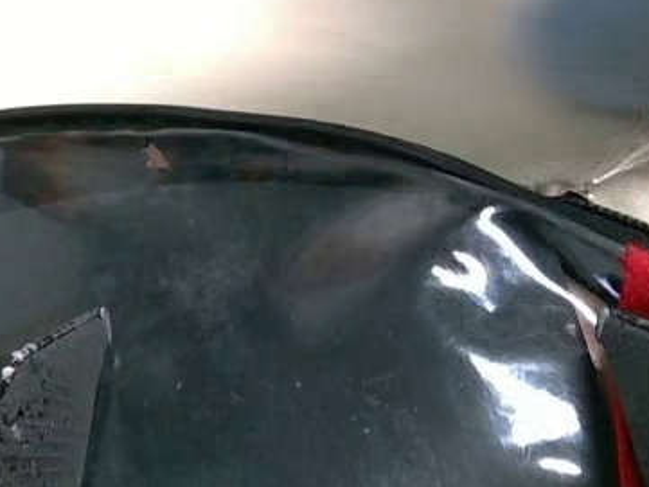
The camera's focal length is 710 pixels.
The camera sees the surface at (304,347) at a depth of 11.0 cm.
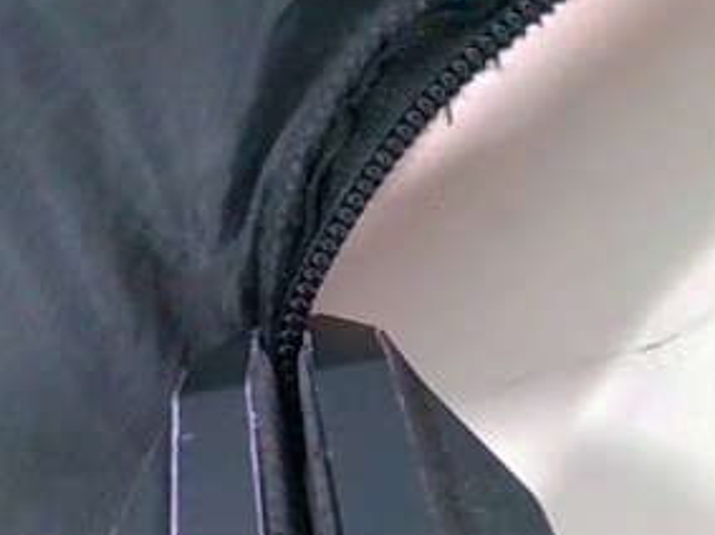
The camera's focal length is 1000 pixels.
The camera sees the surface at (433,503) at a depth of 6.9 cm.
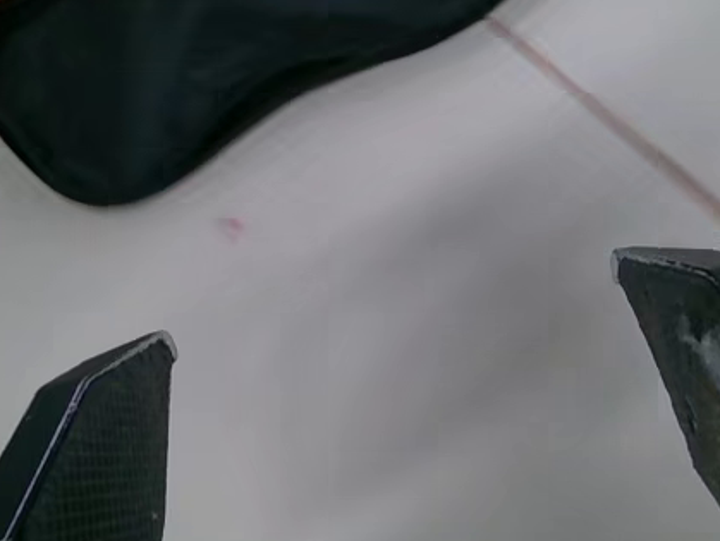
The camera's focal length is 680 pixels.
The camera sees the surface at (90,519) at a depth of 6.9 cm.
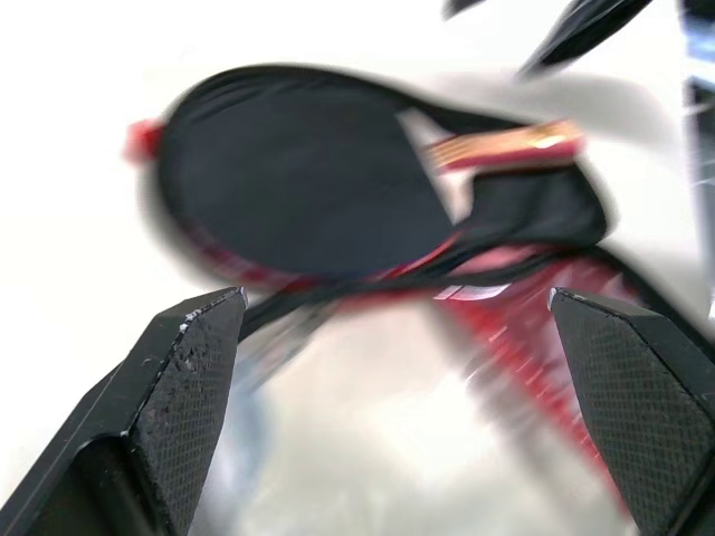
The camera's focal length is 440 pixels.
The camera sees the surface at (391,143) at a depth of 28.9 cm.
